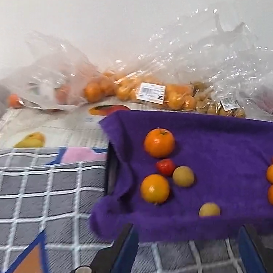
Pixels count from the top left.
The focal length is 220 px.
1. Which one's further back, pixel (223, 19) or pixel (29, 89)?
Pixel (223, 19).
2. is pixel (67, 86) closer than 80 centimetres to the camera
(yes/no)
Yes.
3. From where the camera stands, is the purple towel at pixel (228, 151) or the grey checked blanket at pixel (10, 202) closer?
The grey checked blanket.
4. What's the straight distance from pixel (67, 86) over to the grey checked blanket at pixel (10, 202)?
19.1 centimetres.
5. How far away does pixel (200, 198) sit from the point where this was shot?
25.9 centimetres.
